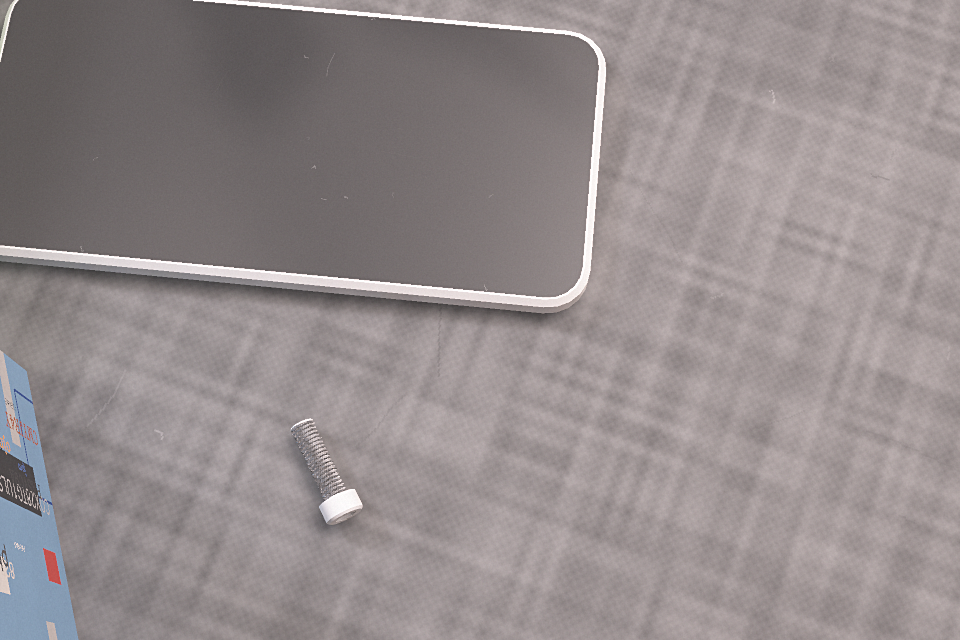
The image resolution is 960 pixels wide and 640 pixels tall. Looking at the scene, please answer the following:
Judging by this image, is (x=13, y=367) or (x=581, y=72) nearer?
(x=13, y=367)

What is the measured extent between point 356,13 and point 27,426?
0.132 metres

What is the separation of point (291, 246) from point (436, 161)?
0.042 metres

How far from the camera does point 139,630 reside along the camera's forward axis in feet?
1.011

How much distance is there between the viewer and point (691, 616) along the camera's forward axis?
310 millimetres

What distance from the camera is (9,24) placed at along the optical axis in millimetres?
344

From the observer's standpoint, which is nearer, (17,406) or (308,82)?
(17,406)

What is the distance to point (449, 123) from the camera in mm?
337

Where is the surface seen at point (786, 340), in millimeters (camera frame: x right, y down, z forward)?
(76, 5, 329)

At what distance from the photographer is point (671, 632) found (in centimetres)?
30.9

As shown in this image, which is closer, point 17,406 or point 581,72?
point 17,406

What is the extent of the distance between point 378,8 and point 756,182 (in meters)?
0.110

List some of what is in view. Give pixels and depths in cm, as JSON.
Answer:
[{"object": "bolt", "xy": [325, 475], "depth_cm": 31.2}]

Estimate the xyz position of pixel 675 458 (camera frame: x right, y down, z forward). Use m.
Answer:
(0.047, 0.033, 0.321)

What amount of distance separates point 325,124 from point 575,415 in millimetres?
96

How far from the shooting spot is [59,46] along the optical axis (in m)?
0.342

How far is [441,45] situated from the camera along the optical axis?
0.343 m

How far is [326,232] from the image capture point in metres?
0.328
